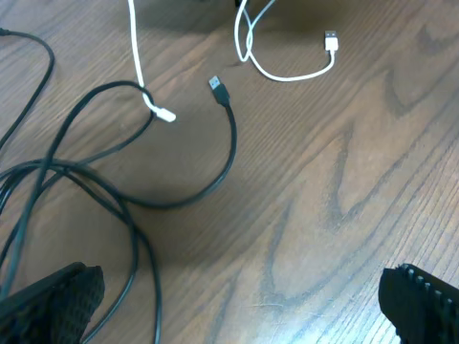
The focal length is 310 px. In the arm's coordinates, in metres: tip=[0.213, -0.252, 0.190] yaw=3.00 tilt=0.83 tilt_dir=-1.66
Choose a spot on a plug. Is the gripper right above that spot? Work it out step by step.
Plug: pixel (331, 33)
Spot straight below the gripper: (253, 290)
Offset right in the picture ≈ 0.093 m
Offset up in the picture ≈ 0.286 m
Picture right, in the arm's axes = (cos(yaw), sin(yaw)) = (cos(3.00), sin(3.00)) = (-0.990, 0.141)
Picture up, in the arm's axes = (-sin(yaw), cos(yaw)) = (-0.141, -0.990)
Move = offset right × picture right + offset up × picture up = 0.093 × (-0.990, 0.141) + 0.286 × (-0.141, -0.990) = (-0.132, -0.270) m
New position = tip + move = (0.213, -0.252) + (-0.132, -0.270) = (0.081, -0.522) m
Distance to move = √((-0.132)² + (-0.270)²) = 0.301 m
Lined up (within 0.02 m)? 0.301 ≥ 0.02, so no
